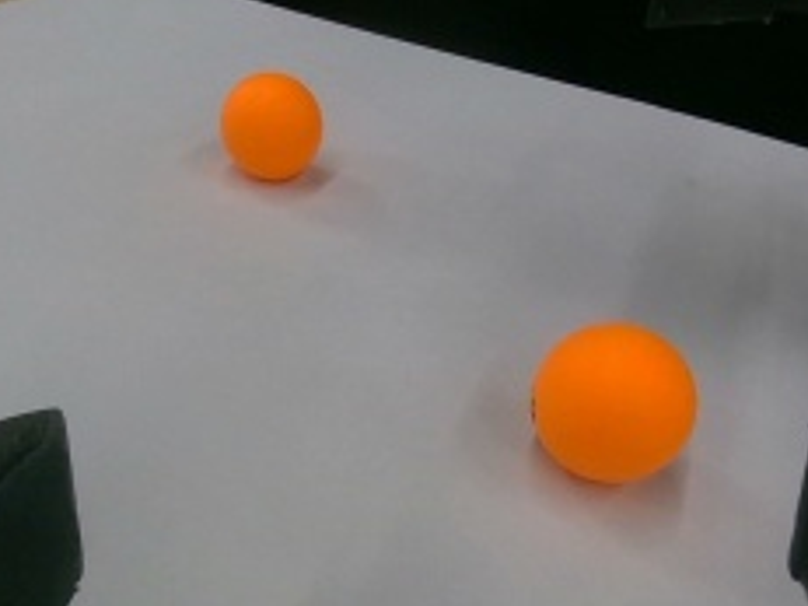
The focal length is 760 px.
From the image, the width of the orange ball at x=617, y=387 is estimated at 3.8 cm.
